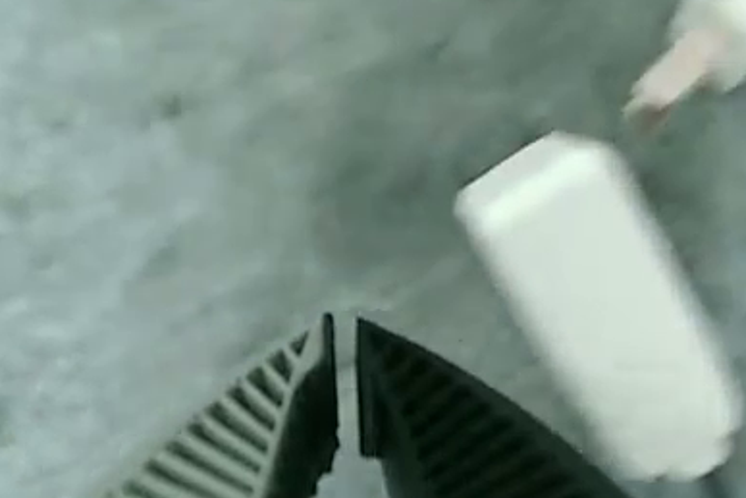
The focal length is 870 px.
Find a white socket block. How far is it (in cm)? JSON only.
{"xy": [567, 236], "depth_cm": 12.9}
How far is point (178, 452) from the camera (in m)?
0.09
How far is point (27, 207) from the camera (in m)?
0.15
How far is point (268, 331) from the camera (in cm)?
15.0
